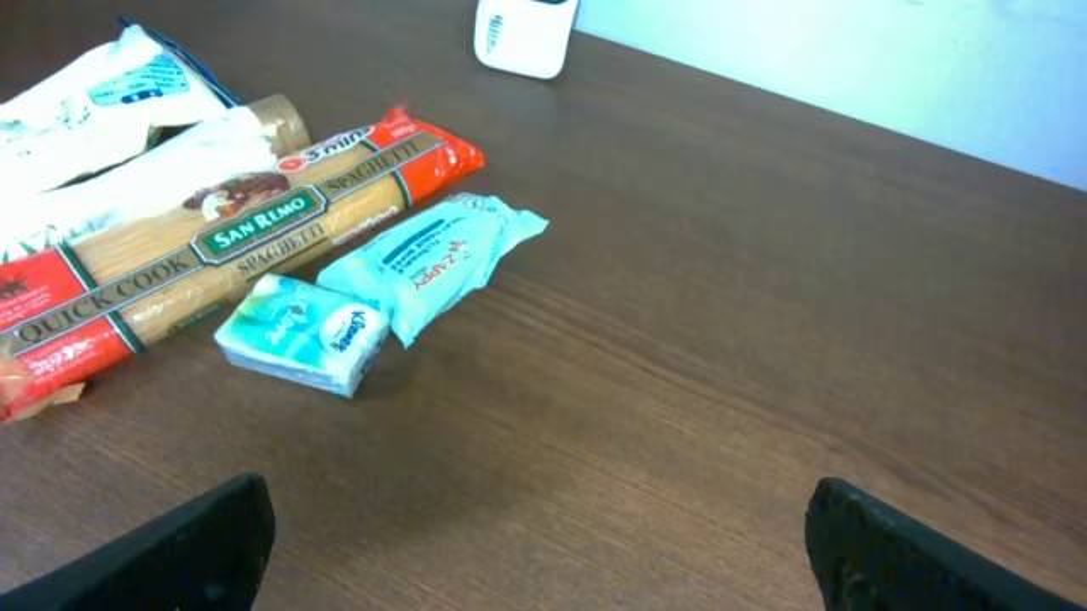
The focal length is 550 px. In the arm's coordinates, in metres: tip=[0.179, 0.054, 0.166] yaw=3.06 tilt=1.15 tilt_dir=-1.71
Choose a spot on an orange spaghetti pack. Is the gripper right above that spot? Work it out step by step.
Orange spaghetti pack: at (107, 291)
Where the gripper would land: below the picture
Offset right in the picture ≈ -0.212 m
Offset up in the picture ≈ 0.156 m
Picture right, in the arm's axes = (cos(yaw), sin(yaw)) = (cos(3.06), sin(3.06)) = (-0.997, 0.082)
Picture up, in the arm's axes = (-sin(yaw), cos(yaw)) = (-0.082, -0.997)
Move = offset right × picture right + offset up × picture up = -0.212 × (-0.997, 0.082) + 0.156 × (-0.082, -0.997) = (0.199, -0.173) m
New position = tip + move = (0.179, 0.054) + (0.199, -0.173) = (0.378, -0.119) m
Distance to move = √(0.199² + (-0.173)²) = 0.264 m
Lined up (within 0.02 m)? 0.264 ≥ 0.02, so no
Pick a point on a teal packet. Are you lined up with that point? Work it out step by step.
Teal packet: at (428, 262)
Where the gripper would land: below the picture
Offset right in the picture ≈ -0.049 m
Offset up in the picture ≈ 0.196 m
Picture right, in the arm's axes = (cos(yaw), sin(yaw)) = (cos(3.06), sin(3.06)) = (-0.997, 0.082)
Picture up, in the arm's axes = (-sin(yaw), cos(yaw)) = (-0.082, -0.997)
Move = offset right × picture right + offset up × picture up = -0.049 × (-0.997, 0.082) + 0.196 × (-0.082, -0.997) = (0.033, -0.199) m
New position = tip + move = (0.179, 0.054) + (0.033, -0.199) = (0.212, -0.145) m
Distance to move = √(0.033² + (-0.199)²) = 0.202 m
Lined up (within 0.02 m)? 0.202 ≥ 0.02, so no
